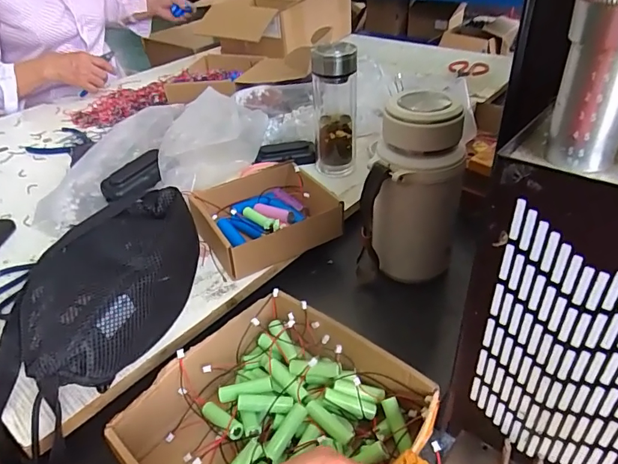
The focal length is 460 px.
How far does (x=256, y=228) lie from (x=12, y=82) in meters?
0.825

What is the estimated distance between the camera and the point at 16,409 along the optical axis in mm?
425

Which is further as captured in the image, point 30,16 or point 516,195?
point 30,16

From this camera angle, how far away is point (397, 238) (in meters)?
0.546

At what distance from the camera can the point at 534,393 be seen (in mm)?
163

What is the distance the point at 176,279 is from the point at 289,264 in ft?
0.520

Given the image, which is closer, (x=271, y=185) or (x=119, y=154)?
(x=271, y=185)

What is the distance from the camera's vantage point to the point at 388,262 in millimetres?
573

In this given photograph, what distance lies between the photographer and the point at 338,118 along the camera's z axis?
72.7cm

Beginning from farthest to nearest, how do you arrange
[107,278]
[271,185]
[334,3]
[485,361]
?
[334,3], [271,185], [107,278], [485,361]

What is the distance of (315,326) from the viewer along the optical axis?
1.508ft

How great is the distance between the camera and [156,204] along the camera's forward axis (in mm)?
574

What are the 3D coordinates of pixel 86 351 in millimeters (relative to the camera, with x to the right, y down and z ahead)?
(-193, 104, 401)

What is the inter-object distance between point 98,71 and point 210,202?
657mm

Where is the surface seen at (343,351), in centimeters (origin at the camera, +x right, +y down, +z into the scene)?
(3.3, 11.5, 44.3)

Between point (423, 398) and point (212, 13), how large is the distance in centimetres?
120.0

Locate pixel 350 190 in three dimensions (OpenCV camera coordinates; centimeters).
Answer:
(6.4, -6.3, 71.0)

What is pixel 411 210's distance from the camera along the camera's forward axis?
511 mm

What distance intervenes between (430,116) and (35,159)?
2.489 ft

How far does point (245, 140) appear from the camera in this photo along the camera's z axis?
748 mm

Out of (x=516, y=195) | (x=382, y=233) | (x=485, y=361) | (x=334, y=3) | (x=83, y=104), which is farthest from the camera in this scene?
(x=334, y=3)

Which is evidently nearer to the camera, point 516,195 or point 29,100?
point 516,195

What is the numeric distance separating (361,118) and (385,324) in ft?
1.136
